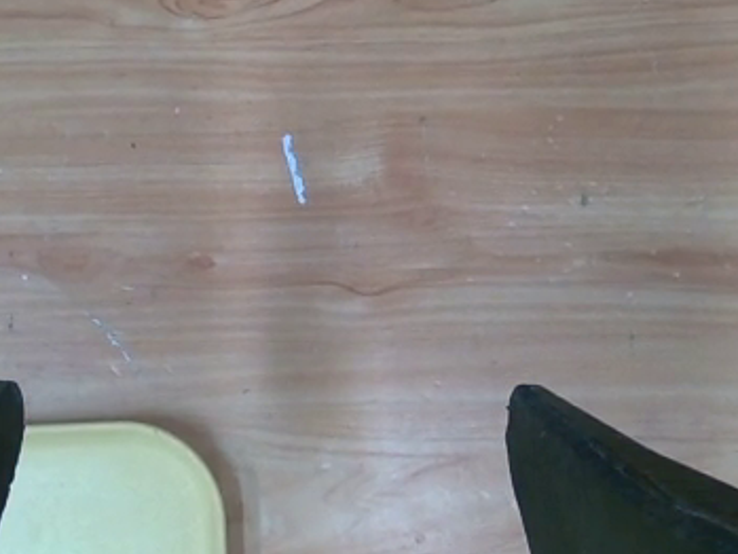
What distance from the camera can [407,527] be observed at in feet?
0.958

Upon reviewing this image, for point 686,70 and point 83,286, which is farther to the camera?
point 686,70

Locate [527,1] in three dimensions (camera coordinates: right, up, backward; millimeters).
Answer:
(59, 104, -318)

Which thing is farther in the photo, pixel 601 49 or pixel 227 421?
pixel 601 49

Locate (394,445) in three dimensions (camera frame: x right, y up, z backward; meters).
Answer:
(0.009, -0.060, -0.294)

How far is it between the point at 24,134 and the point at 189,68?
6.5 centimetres

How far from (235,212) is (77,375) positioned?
8.1 centimetres

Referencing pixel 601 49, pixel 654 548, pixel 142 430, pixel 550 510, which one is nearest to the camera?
pixel 654 548

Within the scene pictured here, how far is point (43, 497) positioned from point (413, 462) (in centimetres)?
13.1

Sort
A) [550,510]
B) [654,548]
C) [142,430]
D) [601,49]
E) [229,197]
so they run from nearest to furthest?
1. [654,548]
2. [550,510]
3. [142,430]
4. [229,197]
5. [601,49]

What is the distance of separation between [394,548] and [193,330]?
105 millimetres

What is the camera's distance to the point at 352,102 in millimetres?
306

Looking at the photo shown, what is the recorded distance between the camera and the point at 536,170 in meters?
0.311

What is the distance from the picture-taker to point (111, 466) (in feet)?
0.913

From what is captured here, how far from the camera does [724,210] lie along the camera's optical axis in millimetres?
318

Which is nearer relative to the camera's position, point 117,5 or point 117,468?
point 117,468

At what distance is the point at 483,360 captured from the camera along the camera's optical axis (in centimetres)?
30.1

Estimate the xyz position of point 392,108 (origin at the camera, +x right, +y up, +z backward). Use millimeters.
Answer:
(8, 62, -307)

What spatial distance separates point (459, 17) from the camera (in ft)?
1.030

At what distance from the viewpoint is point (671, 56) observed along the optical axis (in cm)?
32.2

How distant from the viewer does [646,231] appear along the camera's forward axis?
31.4 centimetres

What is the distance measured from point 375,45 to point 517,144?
6.4 cm

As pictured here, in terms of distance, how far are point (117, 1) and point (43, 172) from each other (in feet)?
0.228
